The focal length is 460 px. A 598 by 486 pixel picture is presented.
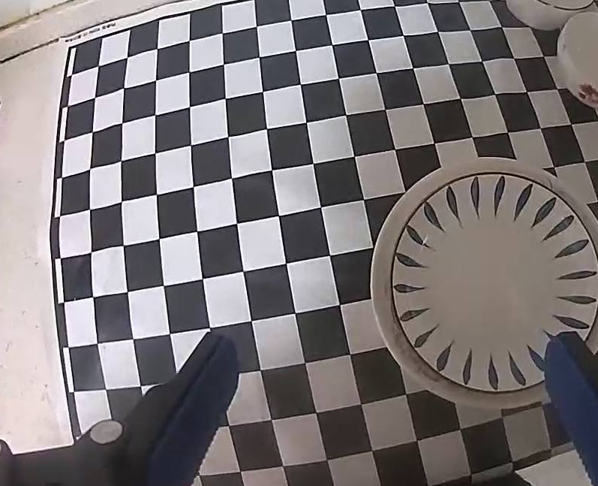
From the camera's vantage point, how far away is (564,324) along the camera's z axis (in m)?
0.329

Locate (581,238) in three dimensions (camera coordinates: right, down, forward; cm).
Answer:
(23.2, -0.1, 33.0)

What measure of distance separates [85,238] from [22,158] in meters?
0.145

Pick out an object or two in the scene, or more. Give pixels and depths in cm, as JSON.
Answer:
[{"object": "checkered mat", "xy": [251, 167], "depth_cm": 42.4}]

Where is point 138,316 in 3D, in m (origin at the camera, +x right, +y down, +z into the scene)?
(-0.149, 0.068, 0.403)

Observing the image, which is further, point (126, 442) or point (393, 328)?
point (393, 328)

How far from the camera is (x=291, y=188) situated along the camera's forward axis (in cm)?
41.5

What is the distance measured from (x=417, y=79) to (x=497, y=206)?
0.519 ft

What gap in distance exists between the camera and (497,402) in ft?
1.016

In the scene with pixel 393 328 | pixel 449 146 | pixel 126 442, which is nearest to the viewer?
pixel 126 442

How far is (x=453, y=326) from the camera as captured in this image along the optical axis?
35.0 cm

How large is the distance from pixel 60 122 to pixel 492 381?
0.505 metres

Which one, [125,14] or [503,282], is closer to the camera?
[503,282]

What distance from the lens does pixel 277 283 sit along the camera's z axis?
1.301 feet

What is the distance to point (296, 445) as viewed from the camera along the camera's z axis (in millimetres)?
362

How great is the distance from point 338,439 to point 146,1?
50.5 cm

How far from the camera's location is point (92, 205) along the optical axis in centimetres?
43.3

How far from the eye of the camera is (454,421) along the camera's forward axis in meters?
0.352
